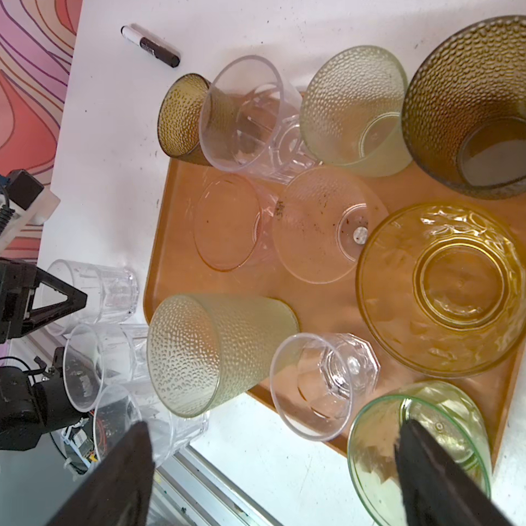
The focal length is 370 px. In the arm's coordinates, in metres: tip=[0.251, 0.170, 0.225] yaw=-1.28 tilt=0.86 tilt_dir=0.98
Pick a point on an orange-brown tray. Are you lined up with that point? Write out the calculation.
Orange-brown tray: at (324, 307)
Going straight down, the gripper lands at: (401, 367)
Error right in the picture ≈ -0.091 m
Error up in the picture ≈ 0.025 m
Picture right, in the arm's axes = (cos(yaw), sin(yaw)) = (cos(-1.28), sin(-1.28)) = (0.287, -0.958)
Picture up, in the arm's axes = (-sin(yaw), cos(yaw)) = (0.958, 0.287)
Move = error right × picture right + error up × picture up = -0.091 × (0.287, -0.958) + 0.025 × (0.958, 0.287) = (-0.002, 0.094) m
New position = tip + move = (0.251, 0.170) + (-0.002, 0.094) = (0.249, 0.264) m
Length of the move = √((-0.002)² + 0.094²) = 0.094 m
Lined up (within 0.02 m)? 0.094 ≥ 0.02, so no
